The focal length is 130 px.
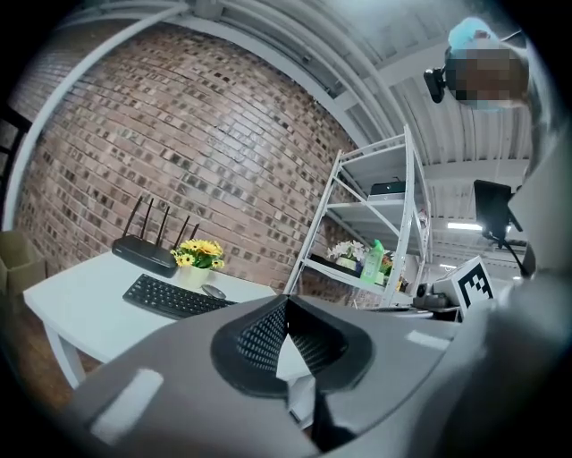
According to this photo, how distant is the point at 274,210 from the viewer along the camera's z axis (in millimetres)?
835

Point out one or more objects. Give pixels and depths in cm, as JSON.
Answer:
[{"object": "keyboard", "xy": [174, 298], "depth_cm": 27.3}, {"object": "mouse", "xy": [214, 292], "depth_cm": 43.7}]

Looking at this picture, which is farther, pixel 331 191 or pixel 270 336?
pixel 331 191

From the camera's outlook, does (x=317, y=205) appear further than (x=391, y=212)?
Yes

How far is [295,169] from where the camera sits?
89.3 cm

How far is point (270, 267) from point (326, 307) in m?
0.79

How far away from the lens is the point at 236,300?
48.7cm

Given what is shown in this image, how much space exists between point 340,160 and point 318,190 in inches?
14.34

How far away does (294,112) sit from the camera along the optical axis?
859 mm

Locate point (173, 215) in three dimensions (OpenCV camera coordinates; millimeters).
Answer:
(-558, -67, 558)

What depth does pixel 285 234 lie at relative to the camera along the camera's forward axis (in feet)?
2.90

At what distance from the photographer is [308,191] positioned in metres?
0.96

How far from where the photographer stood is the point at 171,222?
1.814 feet

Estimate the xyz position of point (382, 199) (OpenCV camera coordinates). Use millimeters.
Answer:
(543, -167, 659)

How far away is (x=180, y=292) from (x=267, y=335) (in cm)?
39.5

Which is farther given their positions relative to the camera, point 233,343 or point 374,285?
point 374,285

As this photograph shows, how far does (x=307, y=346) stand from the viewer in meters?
0.07

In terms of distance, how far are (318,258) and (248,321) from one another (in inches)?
32.84
